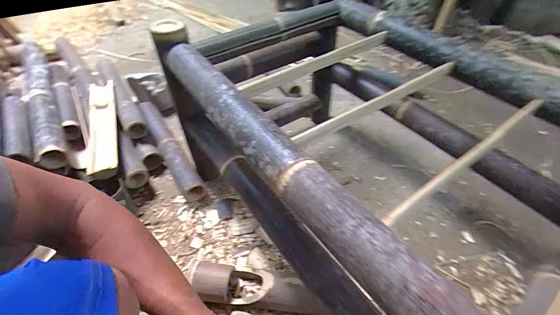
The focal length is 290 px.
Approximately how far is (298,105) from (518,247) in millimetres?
733

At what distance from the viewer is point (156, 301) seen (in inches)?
12.26

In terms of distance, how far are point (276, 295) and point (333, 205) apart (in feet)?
1.217

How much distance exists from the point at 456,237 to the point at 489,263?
0.279 feet

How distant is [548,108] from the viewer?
1.544 feet

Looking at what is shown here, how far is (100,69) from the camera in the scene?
1.149 meters

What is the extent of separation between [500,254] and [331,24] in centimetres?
72.5

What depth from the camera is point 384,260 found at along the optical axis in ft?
0.878

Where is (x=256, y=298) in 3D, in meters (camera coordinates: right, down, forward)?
(-0.049, 0.293, 0.599)

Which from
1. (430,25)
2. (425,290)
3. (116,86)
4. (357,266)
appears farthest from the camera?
(430,25)

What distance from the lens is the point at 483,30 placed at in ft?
4.688

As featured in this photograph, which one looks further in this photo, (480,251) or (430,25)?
(430,25)

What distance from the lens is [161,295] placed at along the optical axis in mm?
313

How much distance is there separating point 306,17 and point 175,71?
32.0cm

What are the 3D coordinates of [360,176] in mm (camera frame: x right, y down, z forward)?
(247, 58, 887)

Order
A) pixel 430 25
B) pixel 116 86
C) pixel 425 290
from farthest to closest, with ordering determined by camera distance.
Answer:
1. pixel 430 25
2. pixel 116 86
3. pixel 425 290

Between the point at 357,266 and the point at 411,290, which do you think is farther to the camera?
the point at 357,266

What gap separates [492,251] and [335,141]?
513 mm

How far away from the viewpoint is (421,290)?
0.821 ft

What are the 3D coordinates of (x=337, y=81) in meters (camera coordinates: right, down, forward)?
(0.196, -0.258, 0.973)

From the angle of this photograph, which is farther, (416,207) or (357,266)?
(416,207)

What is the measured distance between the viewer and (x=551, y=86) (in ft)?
1.517

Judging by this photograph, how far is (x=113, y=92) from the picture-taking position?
3.161 feet
